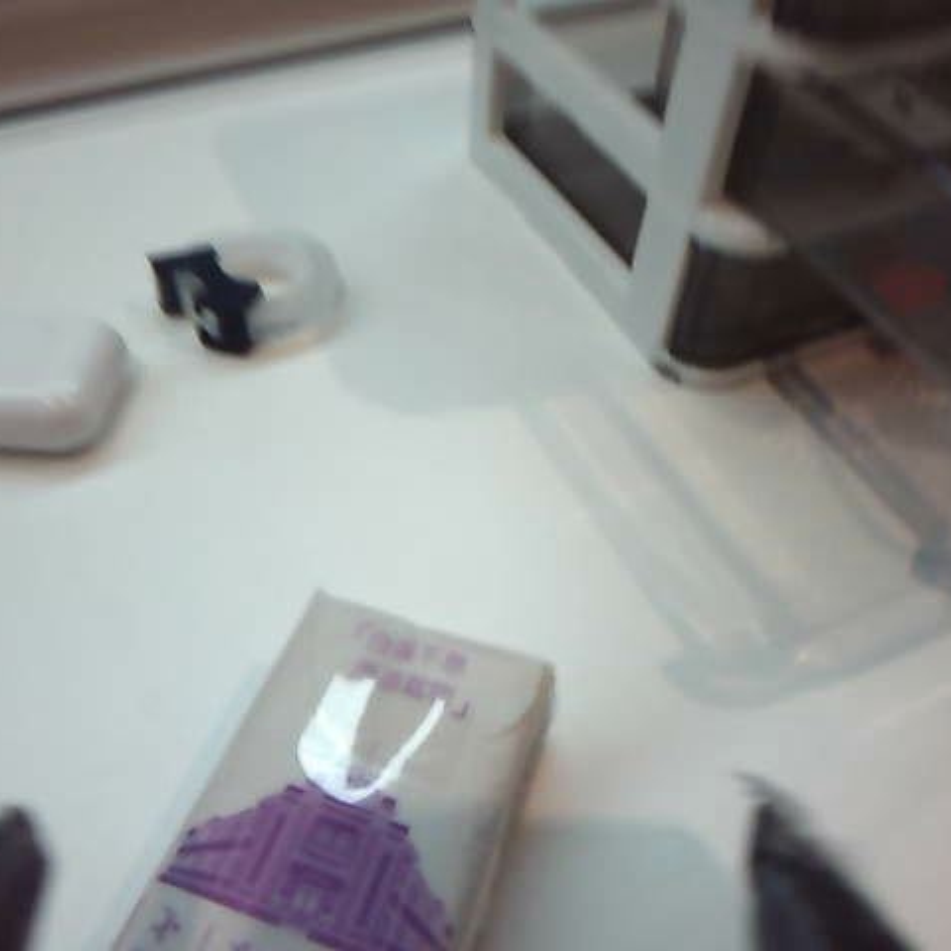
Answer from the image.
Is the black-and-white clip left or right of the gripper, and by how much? 0.065 m left, roughly.
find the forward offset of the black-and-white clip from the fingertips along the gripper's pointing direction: Approximately 0.203 m.
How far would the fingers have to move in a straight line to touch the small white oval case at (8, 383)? About 0.195 m from the small white oval case.
